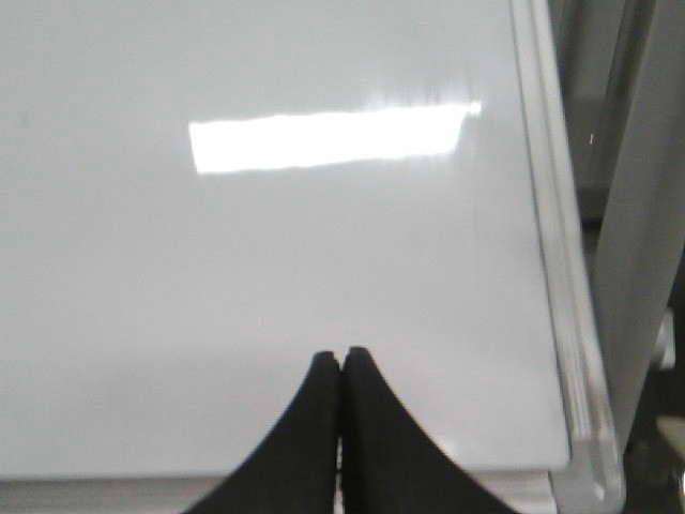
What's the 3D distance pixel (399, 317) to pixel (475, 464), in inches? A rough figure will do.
3 inches.

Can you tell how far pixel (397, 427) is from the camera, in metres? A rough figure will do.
0.08 metres.

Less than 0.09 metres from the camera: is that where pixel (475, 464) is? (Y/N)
N.

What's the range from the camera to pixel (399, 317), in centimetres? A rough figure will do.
24 centimetres.

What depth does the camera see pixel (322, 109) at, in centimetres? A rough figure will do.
27 centimetres.

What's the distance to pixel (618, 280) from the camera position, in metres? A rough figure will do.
0.24 metres.

